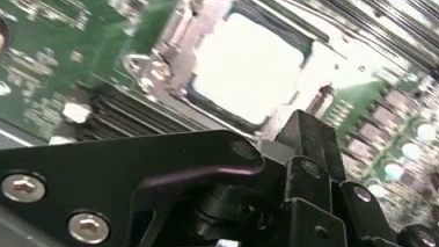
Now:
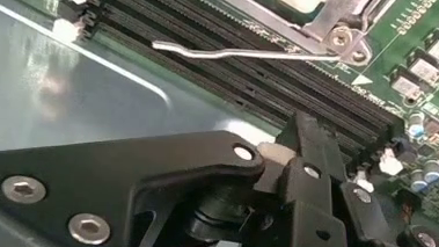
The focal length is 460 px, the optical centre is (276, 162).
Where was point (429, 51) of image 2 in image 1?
[348, 148]
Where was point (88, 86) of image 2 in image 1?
hidden
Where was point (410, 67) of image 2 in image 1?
hidden
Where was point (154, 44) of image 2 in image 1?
hidden
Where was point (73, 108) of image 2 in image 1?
hidden
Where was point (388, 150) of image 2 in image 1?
hidden
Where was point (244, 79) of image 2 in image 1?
hidden
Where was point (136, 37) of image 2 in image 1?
hidden
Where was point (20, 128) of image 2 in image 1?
hidden
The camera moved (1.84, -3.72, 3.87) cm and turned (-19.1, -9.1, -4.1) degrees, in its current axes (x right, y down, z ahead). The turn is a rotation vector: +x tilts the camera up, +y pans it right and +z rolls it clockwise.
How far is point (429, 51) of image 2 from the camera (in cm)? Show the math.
Same point in image 1: (348, 148)
Lens distortion: small
With the camera's turn undone = (348, 148) rotated by (19.1, 9.1, 4.1) degrees = (441, -8)
Disparity in y = -8 - 51 = -59 px
Pixels from centre = -8 - 162 = -170 px
Depth = (focal length * move down - pixels from centre * move ahead) / disparity = (460 * (-3.72) - (-170) * 3.87) / (-59) = (-1711.2 - (-657.9)) / (-59) = -1053.3 / (-59) = 17.9 cm
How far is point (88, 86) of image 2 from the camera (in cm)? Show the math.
Same point in image 1: hidden, so can't triangulate
Estimated depth: about 19.6 cm
